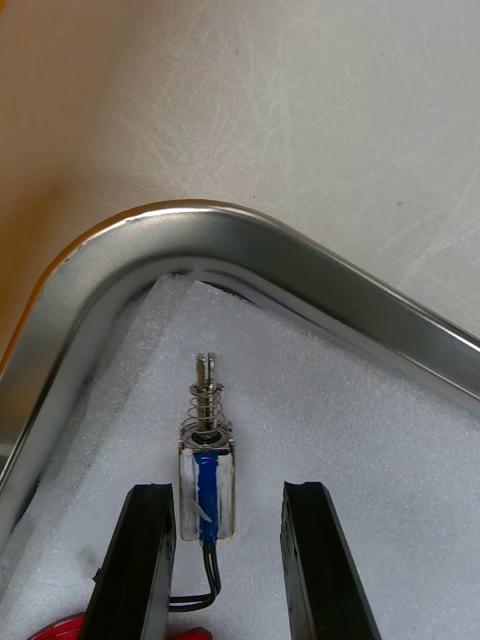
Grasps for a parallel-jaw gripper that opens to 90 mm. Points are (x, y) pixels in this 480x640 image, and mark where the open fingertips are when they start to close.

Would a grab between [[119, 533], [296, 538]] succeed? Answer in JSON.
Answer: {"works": true}

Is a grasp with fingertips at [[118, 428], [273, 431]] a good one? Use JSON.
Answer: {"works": true}

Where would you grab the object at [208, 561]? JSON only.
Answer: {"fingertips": [[147, 498], [270, 496]]}

